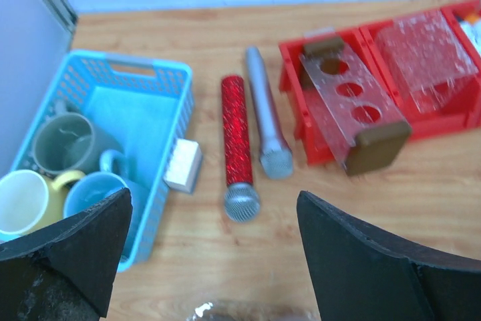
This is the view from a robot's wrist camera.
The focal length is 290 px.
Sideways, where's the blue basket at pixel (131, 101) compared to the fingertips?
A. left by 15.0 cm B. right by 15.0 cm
A
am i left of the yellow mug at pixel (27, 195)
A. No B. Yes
A
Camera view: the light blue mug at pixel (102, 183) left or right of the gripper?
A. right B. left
B
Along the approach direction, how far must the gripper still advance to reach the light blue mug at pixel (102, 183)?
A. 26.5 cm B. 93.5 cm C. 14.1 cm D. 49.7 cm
C
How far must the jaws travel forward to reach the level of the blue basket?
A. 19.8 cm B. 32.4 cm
B
